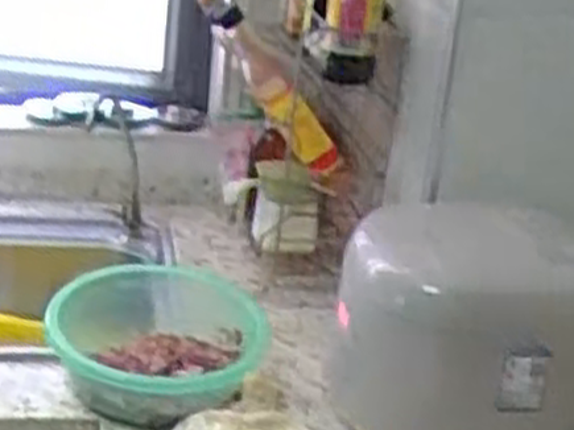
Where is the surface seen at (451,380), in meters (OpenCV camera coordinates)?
(0.155, 0.156, 0.999)

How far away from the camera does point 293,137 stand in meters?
1.240

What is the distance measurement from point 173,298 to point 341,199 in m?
0.269

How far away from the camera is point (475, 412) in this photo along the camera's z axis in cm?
100.1

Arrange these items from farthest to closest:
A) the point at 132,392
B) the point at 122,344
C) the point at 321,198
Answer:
the point at 321,198
the point at 122,344
the point at 132,392

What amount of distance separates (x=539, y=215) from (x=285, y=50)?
1.391 feet

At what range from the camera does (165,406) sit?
102.2cm

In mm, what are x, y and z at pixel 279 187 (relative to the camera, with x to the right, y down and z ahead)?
(-10, -35, 1346)

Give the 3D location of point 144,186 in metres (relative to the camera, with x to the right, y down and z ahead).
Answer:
(-0.210, -0.042, 1.544)

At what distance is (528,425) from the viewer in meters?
0.996

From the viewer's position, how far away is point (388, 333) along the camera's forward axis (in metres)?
1.014

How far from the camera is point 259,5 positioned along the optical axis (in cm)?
149.7

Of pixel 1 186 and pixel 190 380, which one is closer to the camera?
pixel 190 380

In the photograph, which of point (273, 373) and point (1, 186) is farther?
point (1, 186)

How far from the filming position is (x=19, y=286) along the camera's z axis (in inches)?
55.34

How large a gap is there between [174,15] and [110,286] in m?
0.747

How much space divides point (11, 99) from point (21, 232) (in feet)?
0.813

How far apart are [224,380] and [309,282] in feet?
1.087

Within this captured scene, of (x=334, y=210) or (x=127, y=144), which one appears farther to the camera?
(x=127, y=144)

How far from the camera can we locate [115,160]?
1476 mm

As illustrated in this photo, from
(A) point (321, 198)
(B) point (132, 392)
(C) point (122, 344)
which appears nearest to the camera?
(B) point (132, 392)

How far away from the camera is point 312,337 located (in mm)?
1254

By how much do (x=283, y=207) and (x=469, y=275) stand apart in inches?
11.62
